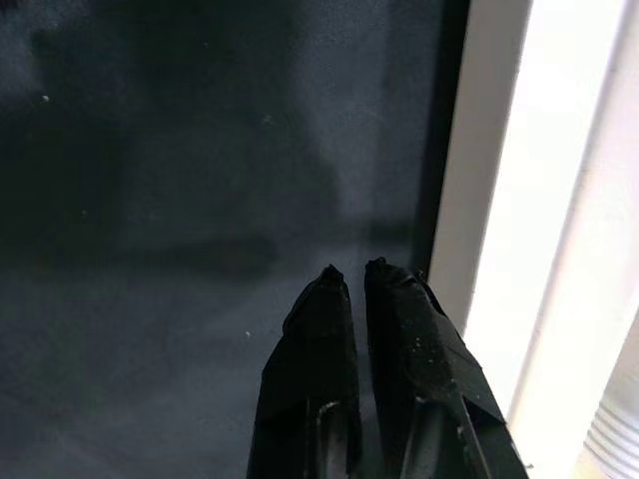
What is the depth value of the spot at pixel x=437, y=349?
A. 144 mm
B. 68 mm
C. 32 mm
-> B. 68 mm
